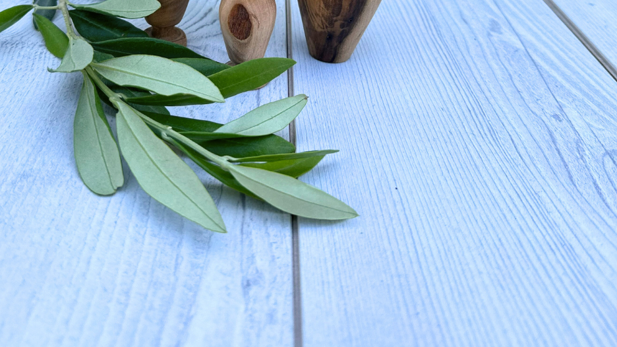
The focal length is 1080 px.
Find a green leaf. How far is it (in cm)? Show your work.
Position in the image: (164, 173)
Edge pixels: (116, 119), (217, 231)
Size in the image = √((217 − 116)² + (231 − 119)²) = 151 px
Physical size ≈ 6.0 cm
Depth = focal length × physical size / size in the image = 1080 × 6.0 / 151 = 42.9 cm
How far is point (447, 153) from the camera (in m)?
0.479
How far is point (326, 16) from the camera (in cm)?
52.6
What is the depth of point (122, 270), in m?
0.408
